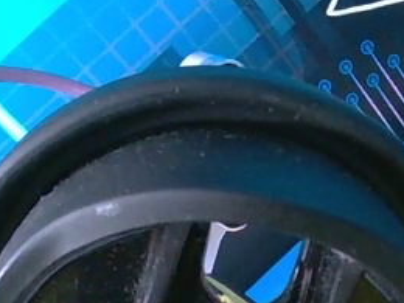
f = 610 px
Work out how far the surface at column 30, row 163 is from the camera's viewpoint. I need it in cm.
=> 8 centimetres
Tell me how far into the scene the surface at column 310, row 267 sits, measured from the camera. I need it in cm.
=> 8 centimetres
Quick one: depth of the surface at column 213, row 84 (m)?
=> 0.08 metres
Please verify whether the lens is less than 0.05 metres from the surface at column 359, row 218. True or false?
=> false
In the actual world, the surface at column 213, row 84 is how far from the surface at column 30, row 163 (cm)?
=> 3 centimetres
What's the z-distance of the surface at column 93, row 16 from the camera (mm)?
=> 671 millimetres
